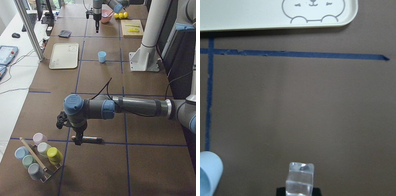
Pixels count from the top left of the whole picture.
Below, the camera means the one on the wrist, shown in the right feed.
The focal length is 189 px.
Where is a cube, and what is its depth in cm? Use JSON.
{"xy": [301, 177], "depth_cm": 16.2}
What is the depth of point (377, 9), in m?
0.338
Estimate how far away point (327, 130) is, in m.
0.337
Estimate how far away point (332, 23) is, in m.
0.336
